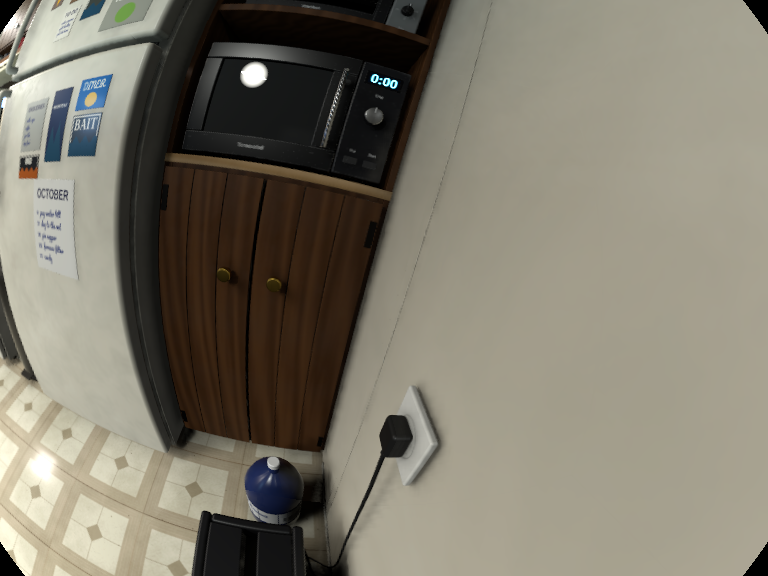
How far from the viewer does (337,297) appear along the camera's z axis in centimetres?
63.2

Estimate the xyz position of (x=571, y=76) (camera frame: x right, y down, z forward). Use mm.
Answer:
(137, -155, 127)

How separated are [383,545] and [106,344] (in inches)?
29.28

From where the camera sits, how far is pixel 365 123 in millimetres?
525

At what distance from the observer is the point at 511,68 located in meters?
0.200

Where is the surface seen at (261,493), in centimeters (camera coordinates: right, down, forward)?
(-30.8, 51.8, 51.6)

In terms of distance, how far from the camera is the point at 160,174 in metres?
0.464

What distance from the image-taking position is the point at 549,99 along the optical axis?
15.3 cm

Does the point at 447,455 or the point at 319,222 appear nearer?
the point at 447,455

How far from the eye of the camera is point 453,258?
0.915ft

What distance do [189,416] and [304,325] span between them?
1.906ft

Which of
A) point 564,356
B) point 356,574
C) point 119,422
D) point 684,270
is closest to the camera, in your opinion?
point 684,270

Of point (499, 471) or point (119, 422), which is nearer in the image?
point (499, 471)

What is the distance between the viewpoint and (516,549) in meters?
0.103

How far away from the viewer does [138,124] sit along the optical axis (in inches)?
12.50

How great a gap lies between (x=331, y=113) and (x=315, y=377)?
0.643 m

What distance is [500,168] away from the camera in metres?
0.216

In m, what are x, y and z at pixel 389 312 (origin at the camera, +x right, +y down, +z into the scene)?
(0.009, 0.040, 0.456)

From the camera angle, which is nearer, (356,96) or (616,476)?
(616,476)

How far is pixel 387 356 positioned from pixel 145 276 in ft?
1.989

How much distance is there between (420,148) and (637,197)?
0.421 m

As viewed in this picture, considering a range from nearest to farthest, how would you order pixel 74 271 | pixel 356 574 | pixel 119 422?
pixel 356 574
pixel 74 271
pixel 119 422

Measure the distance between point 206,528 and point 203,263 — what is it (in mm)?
555
